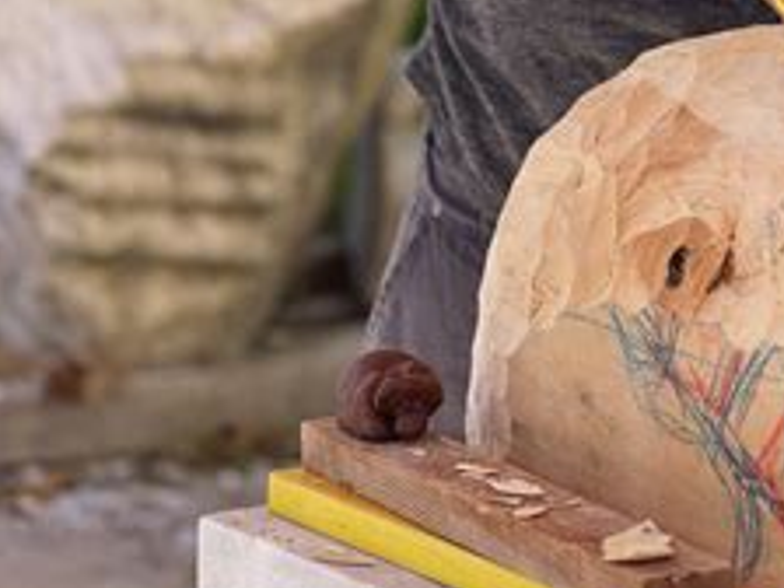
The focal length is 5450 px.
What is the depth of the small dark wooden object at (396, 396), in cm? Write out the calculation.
Edge pixels: (338, 400), (443, 400)
Actual size ~ 7.7 cm
Size in the image = 443 - 338 = 105 px
Distance from the camera = focal length * actual size / size in the image = 5450 * 7.7 / 105 = 399.7 cm
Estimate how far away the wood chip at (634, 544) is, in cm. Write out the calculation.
Edge pixels: (601, 553), (672, 538)
Actual size ~ 4.8 cm
Size in the image = sqrt((672 - 601)**2 + (553 - 538)**2) = 73 px
Distance from the camera = focal length * actual size / size in the image = 5450 * 4.8 / 73 = 358.4 cm
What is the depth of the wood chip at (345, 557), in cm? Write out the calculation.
Edge pixels: (310, 550), (373, 566)
Actual size ~ 4.6 cm
Size in the image = sqrt((373 - 310)**2 + (566 - 550)**2) = 65 px
Distance from the camera = focal length * actual size / size in the image = 5450 * 4.6 / 65 = 385.7 cm
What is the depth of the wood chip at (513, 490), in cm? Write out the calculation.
Edge pixels: (493, 491), (542, 487)
Actual size ~ 3.4 cm
Size in the image = sqrt((542 - 493)**2 + (491 - 487)**2) = 49 px
Distance from the camera = focal length * actual size / size in the image = 5450 * 3.4 / 49 = 378.2 cm
